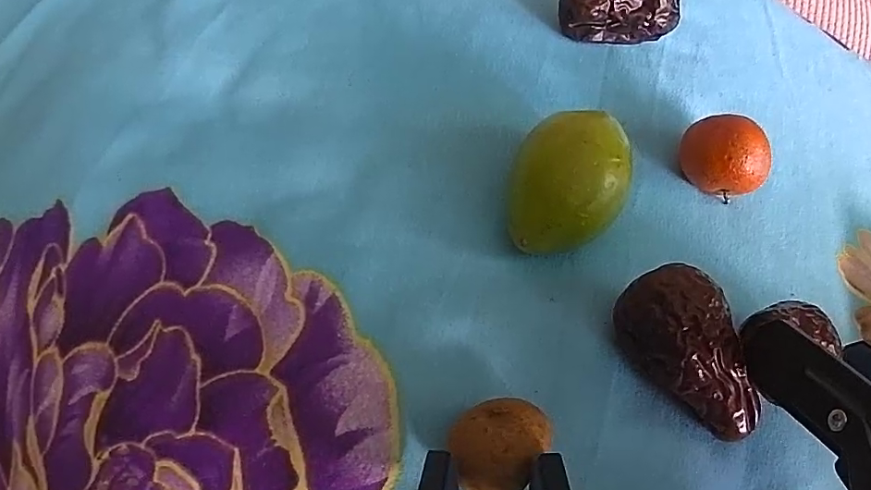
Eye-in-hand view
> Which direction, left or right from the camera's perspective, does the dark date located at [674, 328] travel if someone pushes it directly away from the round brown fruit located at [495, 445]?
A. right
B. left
A. right
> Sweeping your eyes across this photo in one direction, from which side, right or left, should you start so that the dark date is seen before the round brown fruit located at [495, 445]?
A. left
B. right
B. right
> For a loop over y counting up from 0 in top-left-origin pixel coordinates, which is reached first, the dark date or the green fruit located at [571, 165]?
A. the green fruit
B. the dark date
A. the green fruit
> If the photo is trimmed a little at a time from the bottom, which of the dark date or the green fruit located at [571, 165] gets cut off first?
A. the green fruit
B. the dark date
B. the dark date
